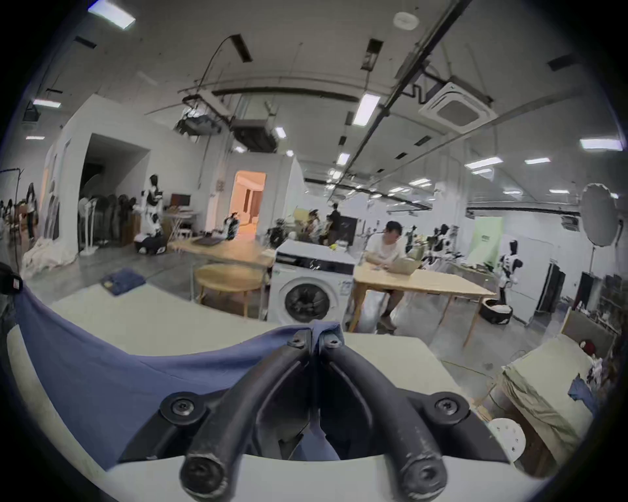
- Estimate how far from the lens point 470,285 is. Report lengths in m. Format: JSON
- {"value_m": 1.690}
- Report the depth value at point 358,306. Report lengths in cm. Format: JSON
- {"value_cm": 142.3}
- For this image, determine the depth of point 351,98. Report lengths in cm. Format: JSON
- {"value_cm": 286.7}
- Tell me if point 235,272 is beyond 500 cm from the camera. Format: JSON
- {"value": false}
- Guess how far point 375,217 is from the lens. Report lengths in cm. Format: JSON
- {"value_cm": 792.0}
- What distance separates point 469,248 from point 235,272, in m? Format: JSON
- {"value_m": 5.451}
